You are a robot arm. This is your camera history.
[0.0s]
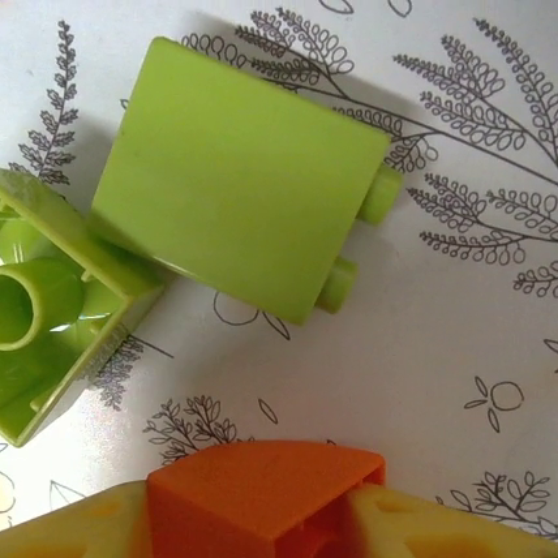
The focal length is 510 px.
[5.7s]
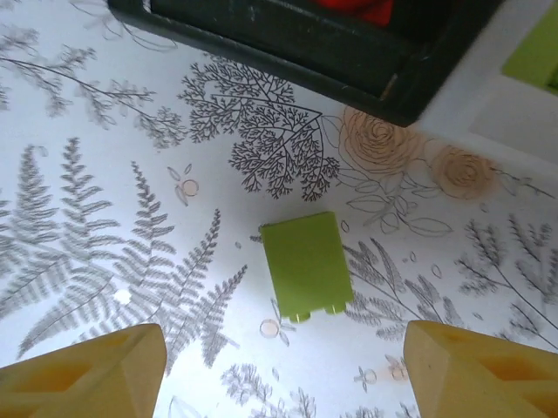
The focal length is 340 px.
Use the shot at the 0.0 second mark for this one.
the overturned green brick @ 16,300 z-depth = 87 mm.
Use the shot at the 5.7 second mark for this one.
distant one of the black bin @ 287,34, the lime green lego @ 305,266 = The lime green lego.
